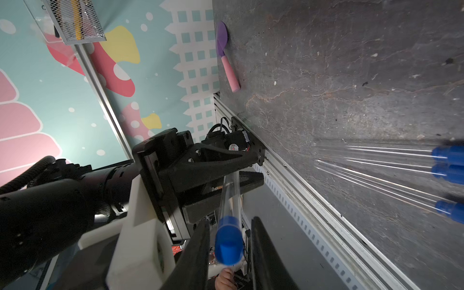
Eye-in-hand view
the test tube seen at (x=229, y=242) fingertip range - 13 millimetres
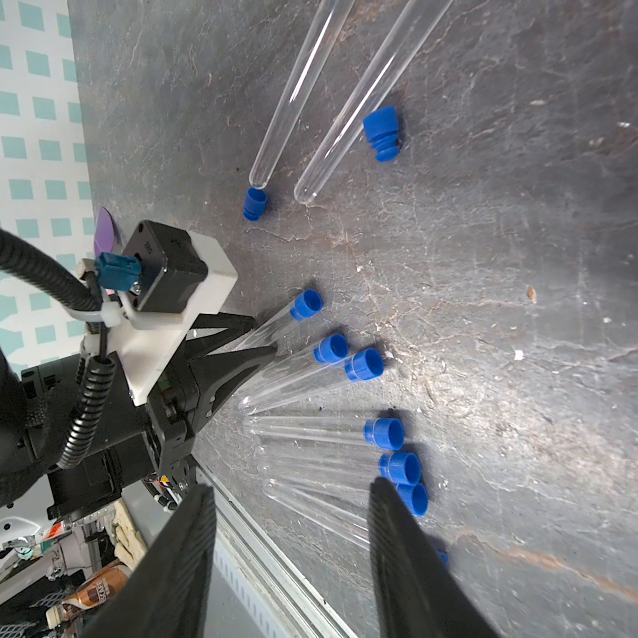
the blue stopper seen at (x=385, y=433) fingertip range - 115 millimetres
